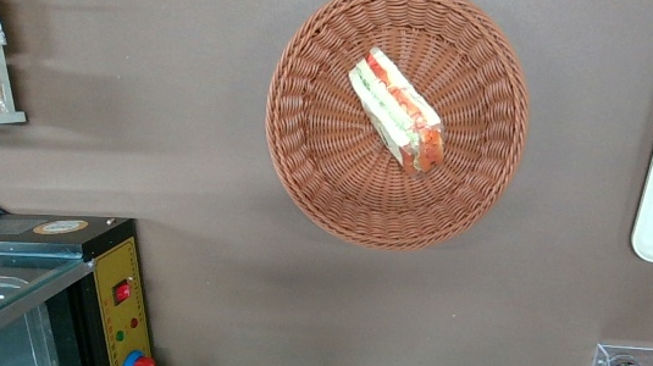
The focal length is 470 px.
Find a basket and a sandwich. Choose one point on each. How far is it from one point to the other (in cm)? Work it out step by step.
Basket: at (321, 153), depth: about 58.8 cm
Sandwich: at (396, 111), depth: about 47.4 cm
Gap across the image: about 8.6 cm
Depth gap = 58.8 - 47.4 = 11.4 cm
Distance = sqrt(gap across the image^2 + depth gap^2) = sqrt(8.6^2 + 11.4^2) = 14.3 cm
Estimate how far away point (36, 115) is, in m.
0.61
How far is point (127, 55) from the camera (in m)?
0.58
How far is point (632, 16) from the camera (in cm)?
52.6
